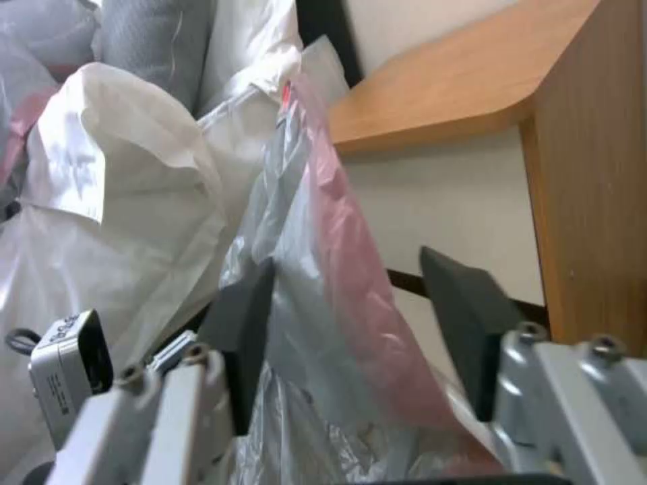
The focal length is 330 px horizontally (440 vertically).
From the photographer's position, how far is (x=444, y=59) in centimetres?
46.0

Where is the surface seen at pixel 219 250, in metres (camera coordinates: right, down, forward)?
(-0.172, 0.009, 0.536)

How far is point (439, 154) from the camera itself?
327 mm

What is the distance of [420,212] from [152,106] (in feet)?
1.157

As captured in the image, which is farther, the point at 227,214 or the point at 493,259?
the point at 227,214

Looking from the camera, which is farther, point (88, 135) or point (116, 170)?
point (116, 170)

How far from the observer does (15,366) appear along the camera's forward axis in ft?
1.304

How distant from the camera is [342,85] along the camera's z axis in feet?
2.430

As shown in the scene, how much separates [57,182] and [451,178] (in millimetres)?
475

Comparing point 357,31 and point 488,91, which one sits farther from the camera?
point 357,31

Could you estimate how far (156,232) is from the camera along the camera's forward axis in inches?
18.33

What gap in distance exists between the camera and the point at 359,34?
73.8 centimetres

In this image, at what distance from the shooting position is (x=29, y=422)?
0.412 m

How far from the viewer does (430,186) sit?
0.354 meters

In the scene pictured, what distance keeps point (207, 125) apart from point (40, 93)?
0.221 metres

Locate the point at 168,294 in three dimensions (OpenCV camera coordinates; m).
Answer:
(-0.231, 0.056, 0.484)

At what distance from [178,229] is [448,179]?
1.213ft

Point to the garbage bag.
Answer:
(337, 269)
